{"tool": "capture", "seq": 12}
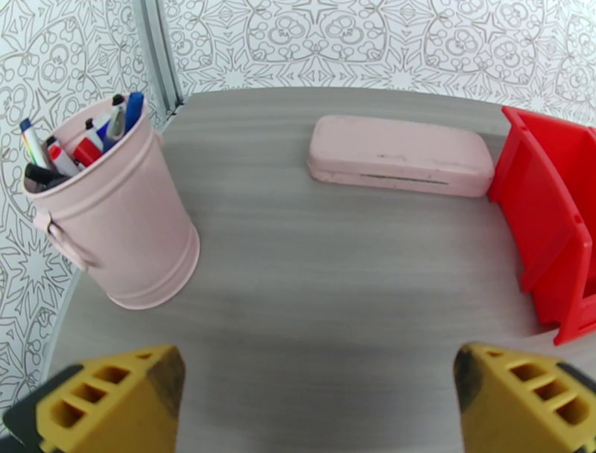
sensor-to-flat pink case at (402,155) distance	23.9 centimeters
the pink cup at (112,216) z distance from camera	13.2 centimeters
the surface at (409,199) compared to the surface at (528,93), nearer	the surface at (409,199)
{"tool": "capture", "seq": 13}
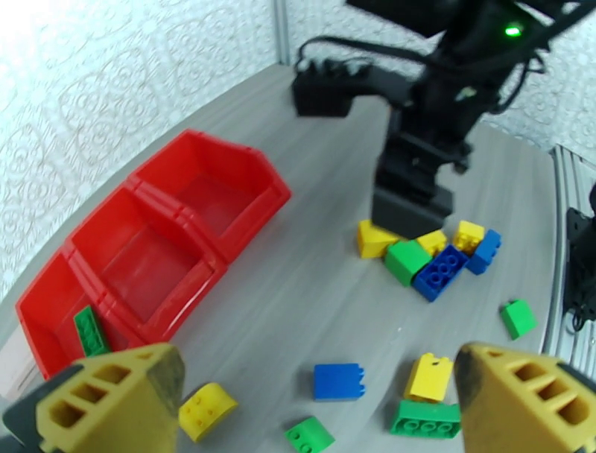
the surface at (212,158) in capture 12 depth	29.5 centimeters
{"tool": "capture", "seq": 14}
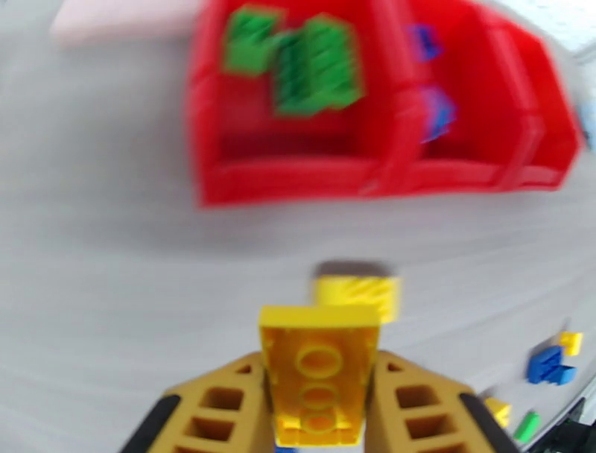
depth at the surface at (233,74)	21.2 centimeters
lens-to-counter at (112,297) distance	17.4 centimeters
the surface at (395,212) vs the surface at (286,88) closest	the surface at (286,88)
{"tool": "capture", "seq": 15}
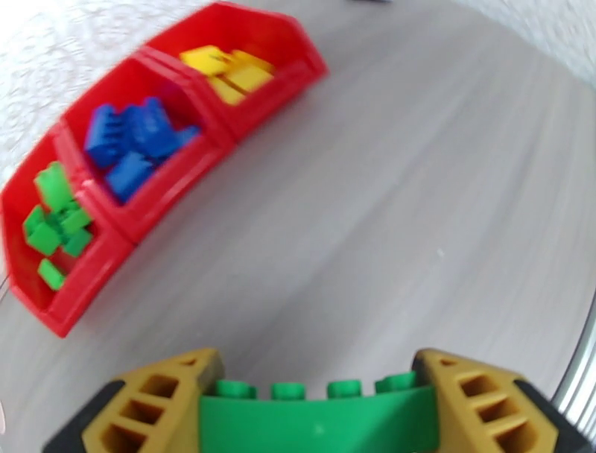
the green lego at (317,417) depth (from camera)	6.3 centimeters
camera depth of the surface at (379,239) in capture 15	23.8 centimeters
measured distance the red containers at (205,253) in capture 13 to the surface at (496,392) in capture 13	28.9 centimeters
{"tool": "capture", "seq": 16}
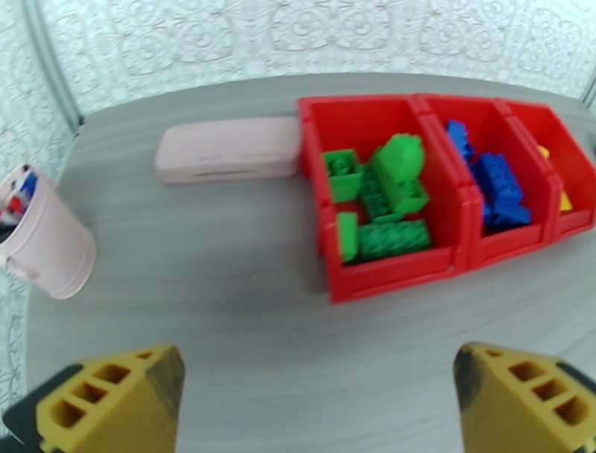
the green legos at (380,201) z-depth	28.1 centimeters
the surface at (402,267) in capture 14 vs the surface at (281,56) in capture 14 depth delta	3.4 centimeters
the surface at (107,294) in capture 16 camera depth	24.9 centimeters
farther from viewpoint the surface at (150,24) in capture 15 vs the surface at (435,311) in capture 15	the surface at (150,24) in capture 15
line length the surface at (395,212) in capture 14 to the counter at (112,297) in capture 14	22.0 centimeters
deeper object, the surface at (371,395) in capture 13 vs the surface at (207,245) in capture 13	the surface at (207,245) in capture 13
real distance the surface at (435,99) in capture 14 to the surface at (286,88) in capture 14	11.7 centimeters
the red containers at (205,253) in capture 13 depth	30.3 centimeters
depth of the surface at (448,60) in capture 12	36.3 centimeters
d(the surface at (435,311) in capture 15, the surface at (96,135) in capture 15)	33.4 centimeters
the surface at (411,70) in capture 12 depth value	38.4 centimeters
